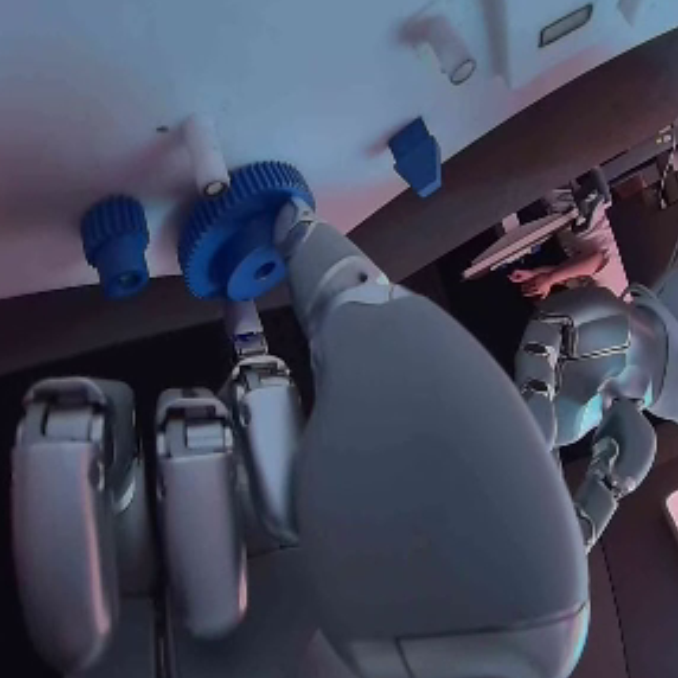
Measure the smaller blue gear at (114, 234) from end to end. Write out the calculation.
Real size ~ 2.5 cm
Edge pixels: (106, 200), (129, 294)
Size in the image = sqrt((129 - 106)**2 + (294 - 200)**2) = 97 px
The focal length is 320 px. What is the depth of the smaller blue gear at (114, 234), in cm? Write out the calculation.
Distance from the camera = focal length * real size / size in the image = 320 * 2.5 / 97 = 8.2 cm
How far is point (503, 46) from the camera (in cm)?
8.1
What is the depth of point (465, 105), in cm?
12.1
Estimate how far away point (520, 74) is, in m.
0.095
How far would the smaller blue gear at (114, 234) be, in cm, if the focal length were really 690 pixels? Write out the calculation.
Distance from the camera = focal length * real size / size in the image = 690 * 2.5 / 97 = 17.8 cm
